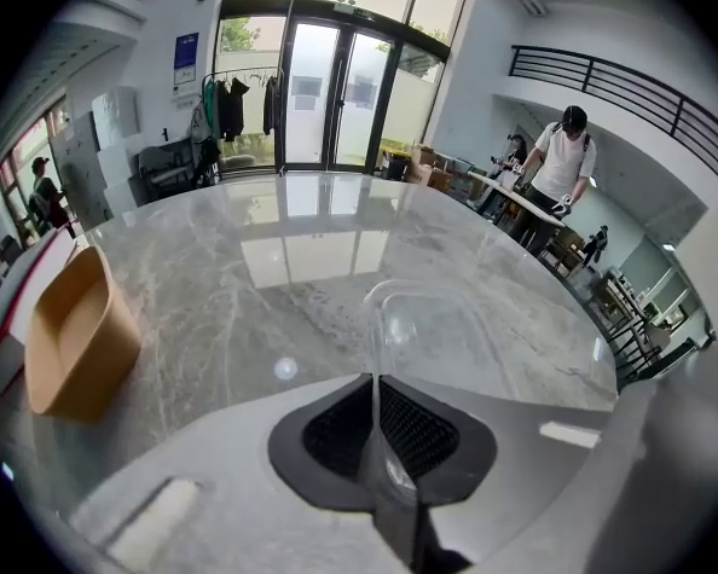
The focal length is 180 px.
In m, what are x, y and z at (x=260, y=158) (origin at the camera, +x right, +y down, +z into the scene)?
(-1.601, -2.027, 2.388)

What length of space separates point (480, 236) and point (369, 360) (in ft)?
1.080

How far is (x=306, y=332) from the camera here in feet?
0.406

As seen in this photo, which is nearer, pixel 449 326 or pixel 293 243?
pixel 449 326

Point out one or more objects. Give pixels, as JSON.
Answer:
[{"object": "clear plastic container", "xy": [436, 332]}]

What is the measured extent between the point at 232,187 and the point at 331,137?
3183 mm

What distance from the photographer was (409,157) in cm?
284.4

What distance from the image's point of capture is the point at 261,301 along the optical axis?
0.134m

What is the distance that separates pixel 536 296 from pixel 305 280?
31.6 centimetres

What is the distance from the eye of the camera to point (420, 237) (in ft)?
0.818

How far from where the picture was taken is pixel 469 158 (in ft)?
9.849

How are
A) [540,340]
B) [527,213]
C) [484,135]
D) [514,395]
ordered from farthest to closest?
[484,135] → [527,213] → [540,340] → [514,395]

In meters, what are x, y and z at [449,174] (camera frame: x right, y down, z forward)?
(1.539, -1.974, 2.652)

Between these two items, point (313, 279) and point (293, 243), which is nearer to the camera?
point (313, 279)

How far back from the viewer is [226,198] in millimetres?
248

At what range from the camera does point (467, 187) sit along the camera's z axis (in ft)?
10.041

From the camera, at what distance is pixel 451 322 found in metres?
0.151

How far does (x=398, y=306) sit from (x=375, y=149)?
12.048 ft
